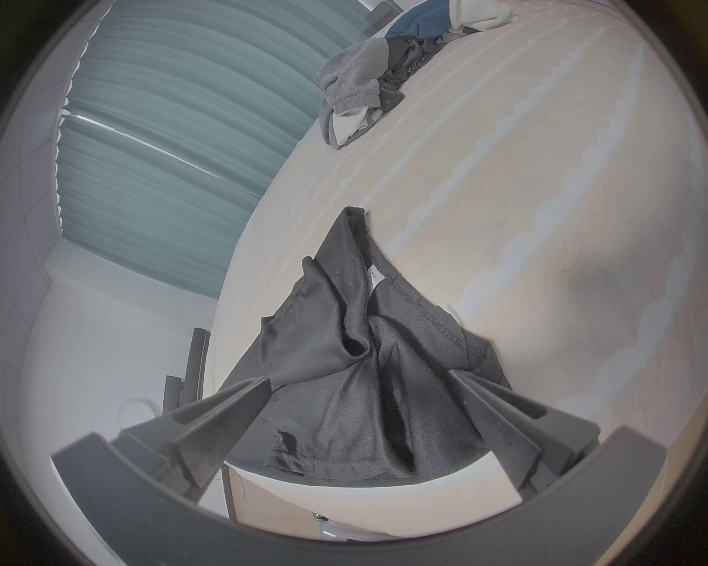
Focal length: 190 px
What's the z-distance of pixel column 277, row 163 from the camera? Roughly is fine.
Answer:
It's about 130 cm away.
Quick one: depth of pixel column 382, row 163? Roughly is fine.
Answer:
20 cm.
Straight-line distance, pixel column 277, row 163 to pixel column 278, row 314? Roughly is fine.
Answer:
About 153 cm apart.
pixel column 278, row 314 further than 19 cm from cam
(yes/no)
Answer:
Yes
